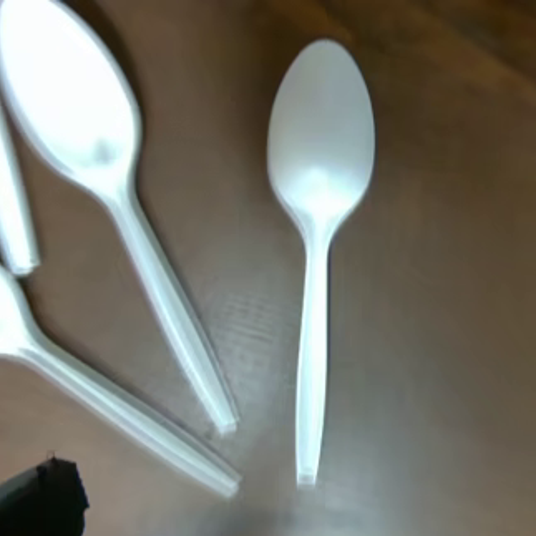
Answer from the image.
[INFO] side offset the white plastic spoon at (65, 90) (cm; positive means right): -9
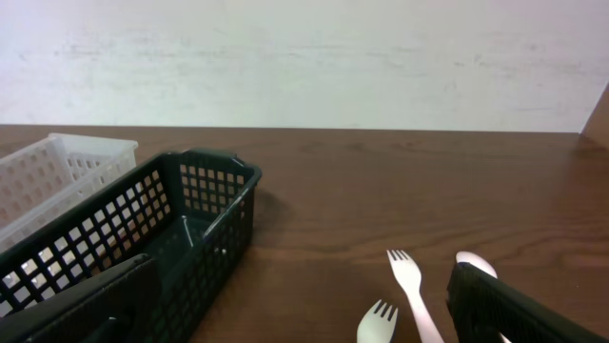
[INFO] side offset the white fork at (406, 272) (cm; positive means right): 10
